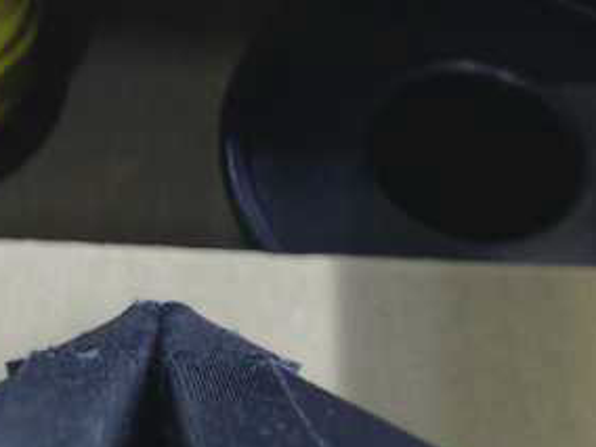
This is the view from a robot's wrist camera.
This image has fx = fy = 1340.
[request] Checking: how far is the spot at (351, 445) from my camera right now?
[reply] 4 in
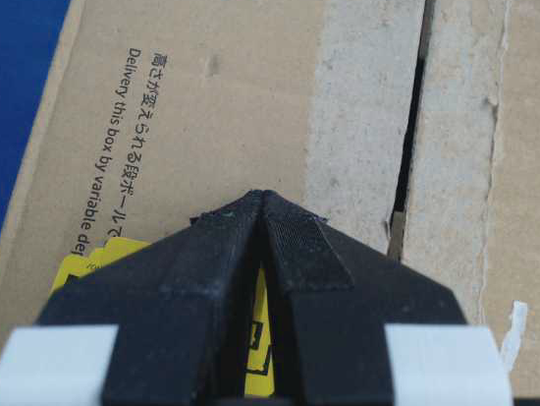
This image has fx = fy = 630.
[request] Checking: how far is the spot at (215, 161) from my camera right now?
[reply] 7 in
